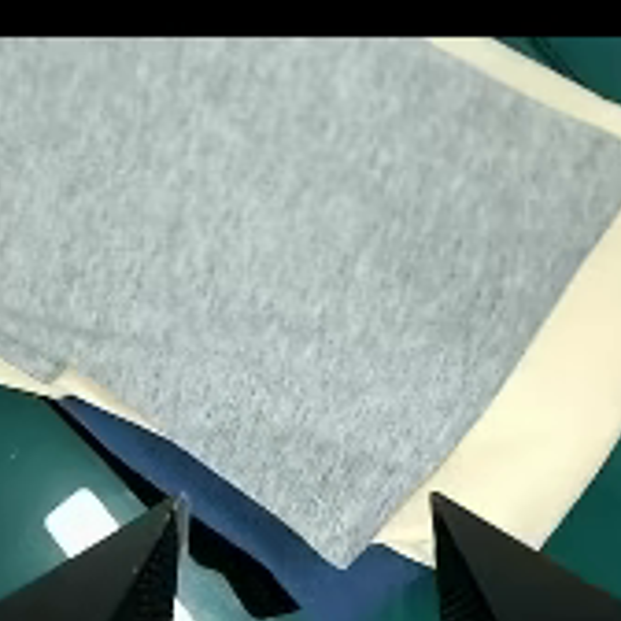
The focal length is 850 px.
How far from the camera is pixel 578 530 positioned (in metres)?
0.399

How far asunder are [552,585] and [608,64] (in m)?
0.342

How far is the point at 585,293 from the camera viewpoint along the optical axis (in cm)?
37.0

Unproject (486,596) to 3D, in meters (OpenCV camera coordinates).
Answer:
(0.027, 0.044, 0.129)

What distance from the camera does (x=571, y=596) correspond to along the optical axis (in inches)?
4.87

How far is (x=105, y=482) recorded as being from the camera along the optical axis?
0.394 metres

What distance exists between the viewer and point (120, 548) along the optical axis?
132 millimetres

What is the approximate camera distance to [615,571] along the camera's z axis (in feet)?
1.299

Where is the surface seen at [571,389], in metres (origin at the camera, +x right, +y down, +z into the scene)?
(0.110, 0.034, 0.365)

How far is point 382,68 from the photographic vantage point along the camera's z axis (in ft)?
1.205

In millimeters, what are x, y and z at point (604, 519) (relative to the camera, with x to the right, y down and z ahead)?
(137, 98, 398)

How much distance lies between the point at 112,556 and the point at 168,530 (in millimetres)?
17

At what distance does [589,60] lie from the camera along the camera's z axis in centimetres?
41.7

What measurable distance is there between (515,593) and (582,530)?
295 mm

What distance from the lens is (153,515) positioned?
14.9cm
